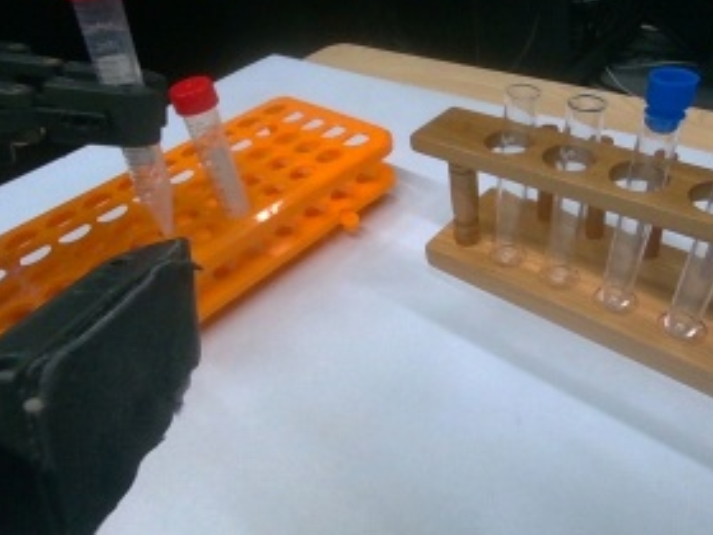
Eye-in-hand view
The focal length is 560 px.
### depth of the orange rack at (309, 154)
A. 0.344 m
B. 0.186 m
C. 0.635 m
A

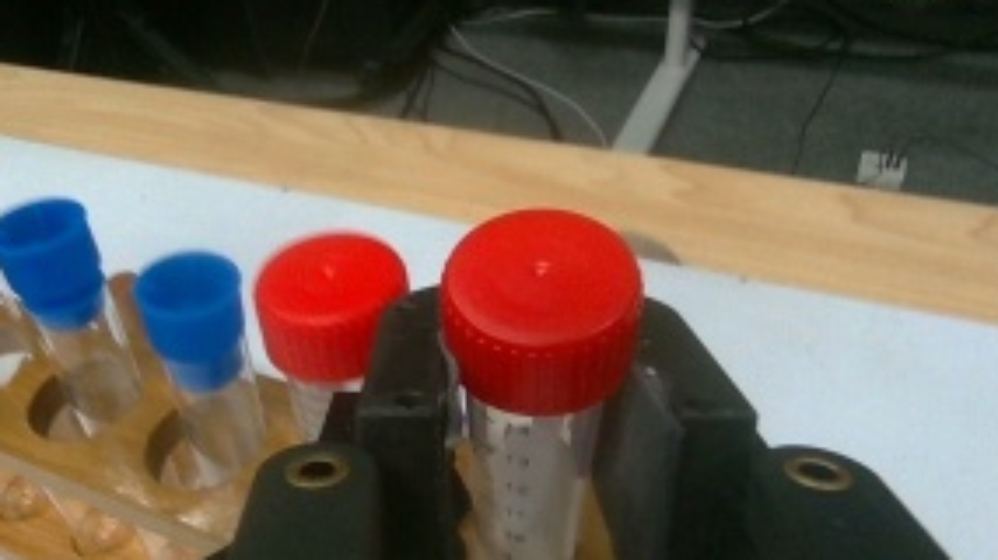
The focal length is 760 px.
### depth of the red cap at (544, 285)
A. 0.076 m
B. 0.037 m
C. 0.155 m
A

